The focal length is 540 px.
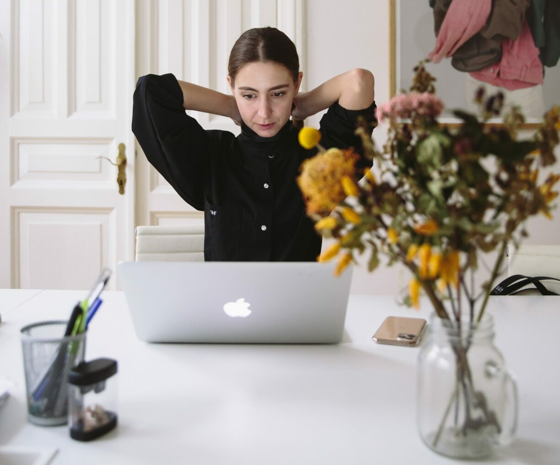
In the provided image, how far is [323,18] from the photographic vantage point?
8.45ft

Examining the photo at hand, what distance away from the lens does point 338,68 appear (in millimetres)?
2586

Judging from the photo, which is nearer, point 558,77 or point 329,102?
point 329,102

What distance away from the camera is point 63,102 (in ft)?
8.70

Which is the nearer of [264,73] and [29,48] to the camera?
[264,73]

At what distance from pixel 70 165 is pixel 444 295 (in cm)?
247

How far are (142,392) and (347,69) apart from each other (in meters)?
2.12

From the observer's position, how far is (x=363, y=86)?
1.46 meters

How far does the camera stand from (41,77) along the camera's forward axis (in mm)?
2668

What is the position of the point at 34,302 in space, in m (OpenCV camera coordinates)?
(-0.59, 0.17, 1.31)

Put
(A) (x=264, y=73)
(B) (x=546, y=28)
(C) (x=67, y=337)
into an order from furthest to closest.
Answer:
(B) (x=546, y=28), (A) (x=264, y=73), (C) (x=67, y=337)

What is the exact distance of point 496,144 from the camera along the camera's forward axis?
0.46 metres

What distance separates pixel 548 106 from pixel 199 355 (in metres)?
2.29

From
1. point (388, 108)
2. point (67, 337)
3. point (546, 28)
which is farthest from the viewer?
point (546, 28)

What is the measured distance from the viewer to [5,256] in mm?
2711

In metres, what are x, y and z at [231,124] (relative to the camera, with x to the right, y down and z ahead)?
(-0.23, -0.52, 2.63)

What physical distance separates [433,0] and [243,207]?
160 centimetres

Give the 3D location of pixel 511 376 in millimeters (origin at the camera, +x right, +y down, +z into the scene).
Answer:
(241, 150, 564)

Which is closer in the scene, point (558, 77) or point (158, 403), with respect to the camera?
point (158, 403)

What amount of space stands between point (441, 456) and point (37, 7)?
9.22 feet

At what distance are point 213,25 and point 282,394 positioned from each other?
2.27 m

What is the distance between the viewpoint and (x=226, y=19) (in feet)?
8.55

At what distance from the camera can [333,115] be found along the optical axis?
1542mm
